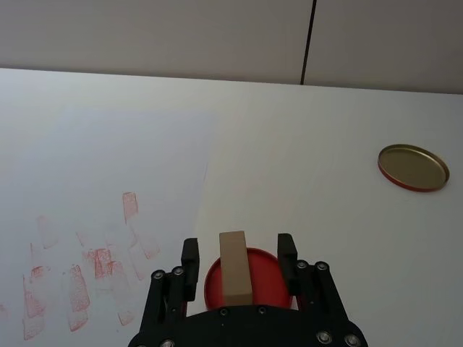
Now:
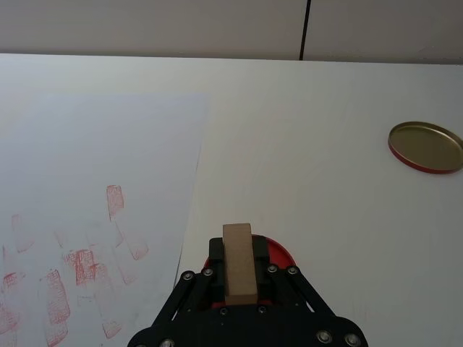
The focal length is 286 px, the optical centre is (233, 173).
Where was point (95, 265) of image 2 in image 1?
[112, 262]
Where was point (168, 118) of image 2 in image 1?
[179, 134]
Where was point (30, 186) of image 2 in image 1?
[55, 190]
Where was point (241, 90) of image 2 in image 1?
[247, 110]
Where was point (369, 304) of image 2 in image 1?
[354, 305]
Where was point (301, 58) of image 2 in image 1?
[302, 82]
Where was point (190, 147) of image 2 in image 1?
[199, 161]
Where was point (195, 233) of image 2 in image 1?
[202, 238]
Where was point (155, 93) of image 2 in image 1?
[169, 110]
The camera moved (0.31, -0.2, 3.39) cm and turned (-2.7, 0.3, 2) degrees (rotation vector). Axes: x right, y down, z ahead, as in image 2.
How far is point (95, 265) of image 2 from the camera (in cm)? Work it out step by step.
In image 1: (112, 262)
Lens distortion: small
Corrected for the turn = (112, 262) rotated by (2.7, -0.3, -2) degrees = (115, 252)
Disparity in x = 115 - 95 = 20 px
Pixels from centre = 115 - 233 = -118 px
Depth = (focal length × move right - pixels from centre × move ahead) / disparity = (286 × 0.31 - (-118) × 3.39) / 20 = (88.66 - (-400.02)) / 20 = 488.68 / 20 = 24.4 cm
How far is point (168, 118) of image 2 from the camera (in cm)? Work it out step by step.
In image 1: (179, 134)
Lens distortion: small
Corrected for the turn = (179, 134) rotated by (2.7, -0.3, -2) degrees = (175, 122)
Disparity in x = 175 - 168 = 7 px, too small to triangulate
Depth by eye ≈ 33.9 cm
